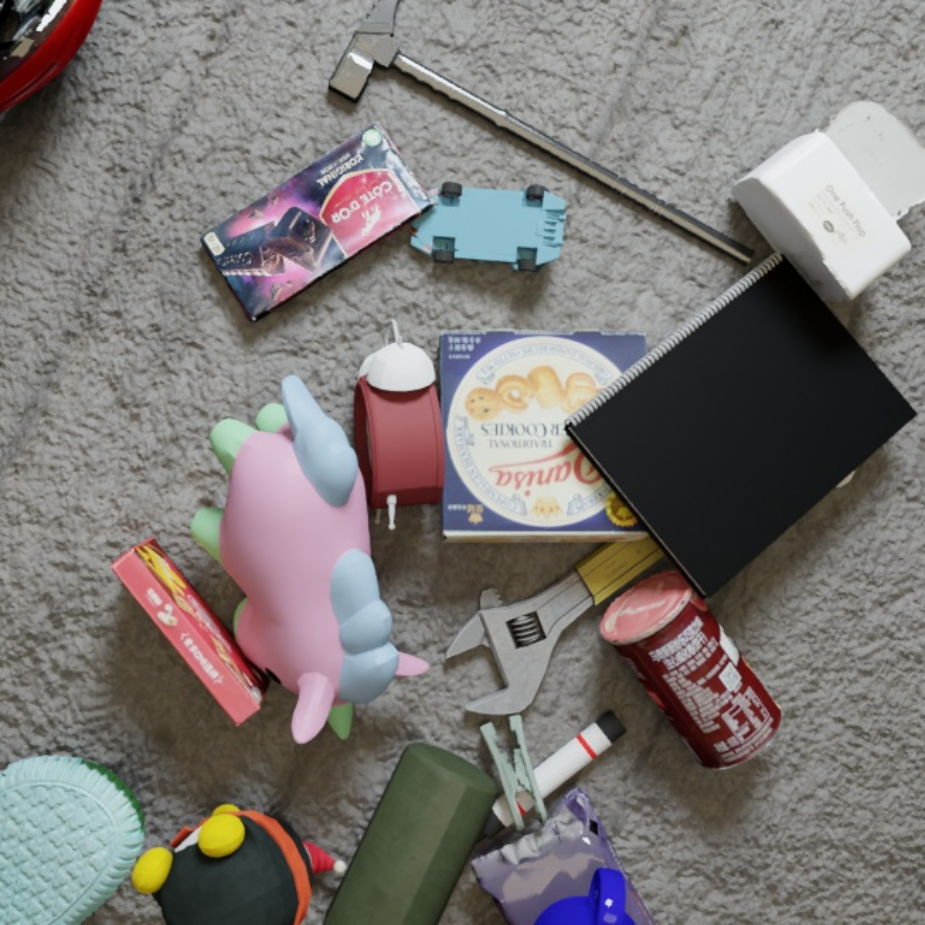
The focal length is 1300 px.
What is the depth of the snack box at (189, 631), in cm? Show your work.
Opposite edges: (129, 549), (258, 710)
Real size ≈ 13.9 cm
Size in the image = sqrt((258 - 129)^2 + (710 - 549)^2) = 206 px
Depth = focal length * real size / size in the image = 1300 * 13.9 / 206 = 87.7 cm
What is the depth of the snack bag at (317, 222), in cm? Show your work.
Opposite edges: (225, 279), (404, 163)
Real size ≈ 15.0 cm
Size in the image = sqrt((404 - 225)^2 + (279 - 163)^2) = 213 px
Depth = focal length * real size / size in the image = 1300 * 15.0 / 213 = 91.5 cm
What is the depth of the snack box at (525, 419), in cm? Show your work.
Opposite edges: (543, 331), (543, 540)
Real size ≈ 14.5 cm
Size in the image = 540 - 331 = 209 px
Depth = focal length * real size / size in the image = 1300 * 14.5 / 209 = 90.2 cm
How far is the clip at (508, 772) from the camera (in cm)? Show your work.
Opposite edges: (510, 715), (540, 826)
Real size ≈ 8.0 cm
Size in the image = sqrt((540 - 510)^2 + (826 - 715)^2) = 115 px
Depth = focal length * real size / size in the image = 1300 * 8.0 / 115 = 90.4 cm
